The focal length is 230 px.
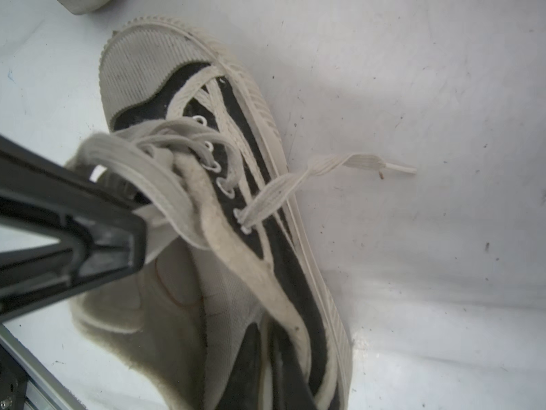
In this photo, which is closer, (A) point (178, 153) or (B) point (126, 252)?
(B) point (126, 252)

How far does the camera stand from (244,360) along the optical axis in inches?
2.83

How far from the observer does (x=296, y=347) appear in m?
0.082

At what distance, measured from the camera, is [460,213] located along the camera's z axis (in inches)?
4.94

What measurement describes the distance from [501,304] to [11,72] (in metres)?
0.485

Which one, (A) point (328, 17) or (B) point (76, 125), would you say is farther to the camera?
(B) point (76, 125)

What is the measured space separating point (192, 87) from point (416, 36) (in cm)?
12.5

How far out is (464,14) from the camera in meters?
0.122

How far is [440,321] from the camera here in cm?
13.0

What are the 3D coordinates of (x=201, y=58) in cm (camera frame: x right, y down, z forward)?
(-3.7, -7.1, 11.8)

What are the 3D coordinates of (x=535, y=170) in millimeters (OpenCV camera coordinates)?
(127, -16, 116)

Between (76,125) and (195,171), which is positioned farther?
(76,125)

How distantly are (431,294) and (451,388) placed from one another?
0.049m

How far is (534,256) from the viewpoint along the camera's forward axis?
11.7 centimetres

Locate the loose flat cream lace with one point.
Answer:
(322, 165)

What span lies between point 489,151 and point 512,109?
21 mm

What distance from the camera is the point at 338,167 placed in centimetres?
14.3

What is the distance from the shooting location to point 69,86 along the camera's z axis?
22.4cm
